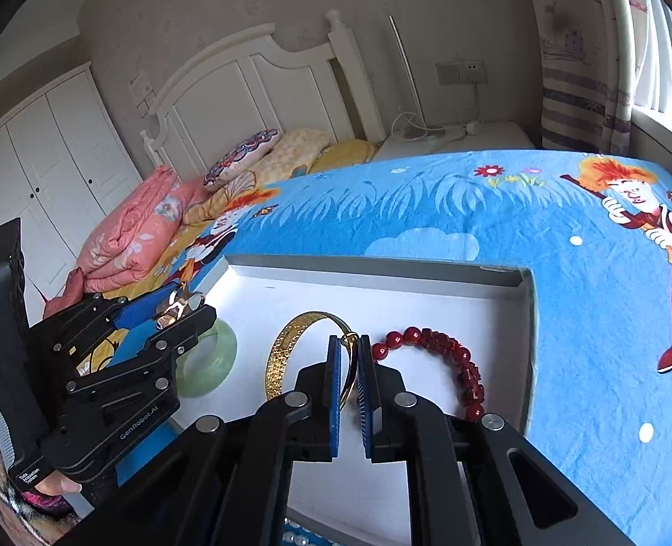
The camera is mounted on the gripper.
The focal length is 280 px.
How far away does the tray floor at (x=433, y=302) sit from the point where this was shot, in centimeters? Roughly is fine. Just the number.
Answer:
19
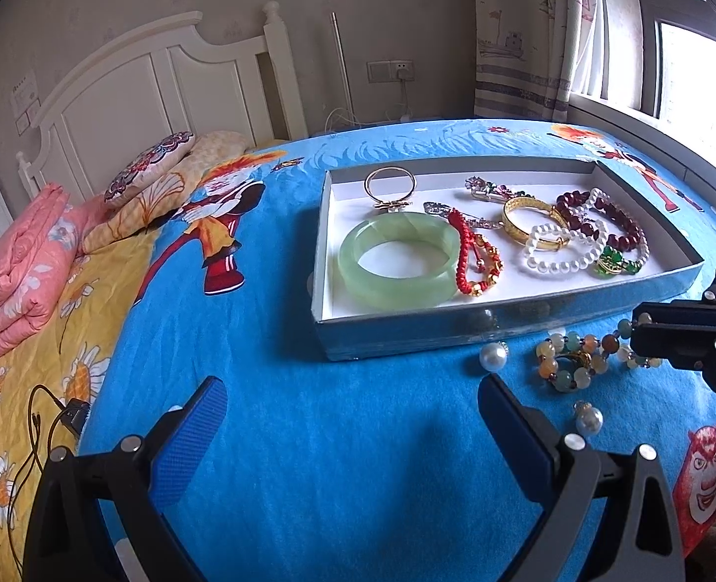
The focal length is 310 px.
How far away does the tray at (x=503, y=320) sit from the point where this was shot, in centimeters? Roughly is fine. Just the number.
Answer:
13
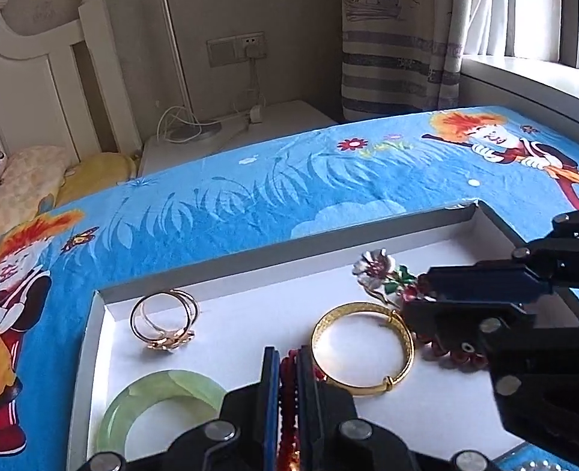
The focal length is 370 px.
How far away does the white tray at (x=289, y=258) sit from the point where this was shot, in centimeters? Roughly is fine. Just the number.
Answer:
25
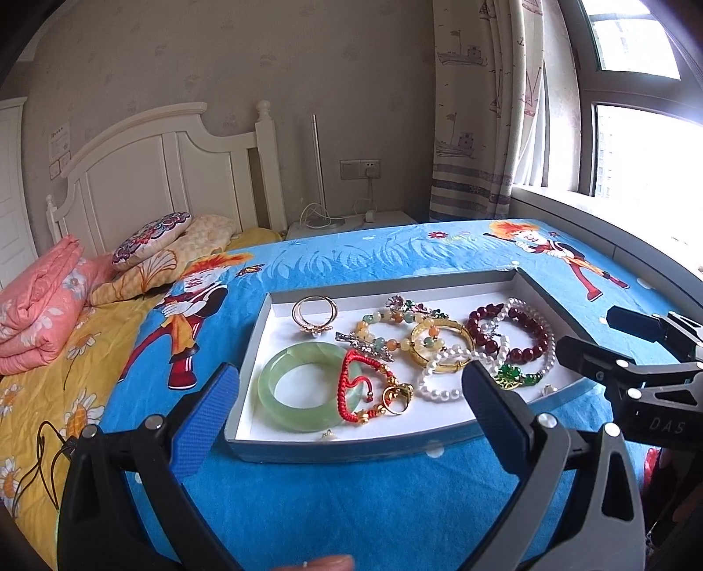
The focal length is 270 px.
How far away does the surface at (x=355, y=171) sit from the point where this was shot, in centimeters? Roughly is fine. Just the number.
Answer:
111
